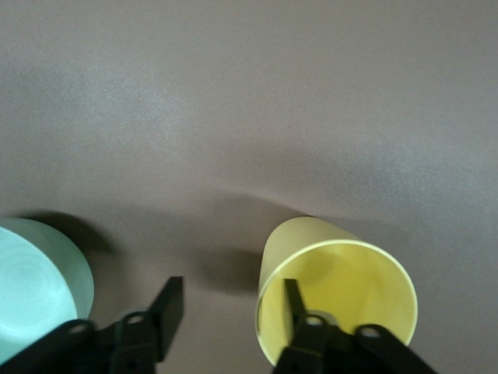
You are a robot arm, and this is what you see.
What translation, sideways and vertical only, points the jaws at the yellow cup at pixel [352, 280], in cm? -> Slide 7.6 centimetres to the right and 0.0 centimetres up.
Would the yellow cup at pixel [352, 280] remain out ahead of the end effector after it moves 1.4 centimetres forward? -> Yes
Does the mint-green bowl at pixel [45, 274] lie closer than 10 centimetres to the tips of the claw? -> No
